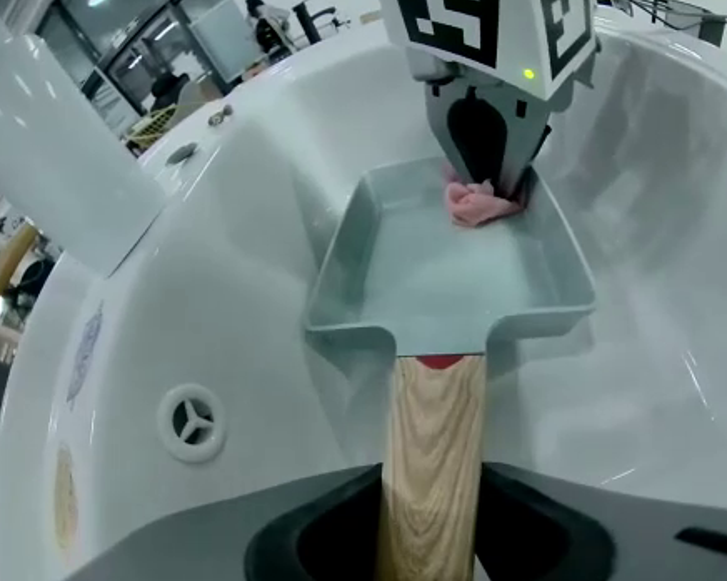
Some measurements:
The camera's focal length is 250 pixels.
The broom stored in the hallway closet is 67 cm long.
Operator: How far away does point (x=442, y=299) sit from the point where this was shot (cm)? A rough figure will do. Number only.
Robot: 16
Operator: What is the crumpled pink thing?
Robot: It looks like a small piece of cloth or sponge held by a gripper.
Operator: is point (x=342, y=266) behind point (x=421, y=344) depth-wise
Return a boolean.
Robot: True
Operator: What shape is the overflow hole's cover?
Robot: It is round.
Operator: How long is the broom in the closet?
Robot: 67 cm
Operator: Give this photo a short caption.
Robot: Two grippers cleaning a dustpan in a sink
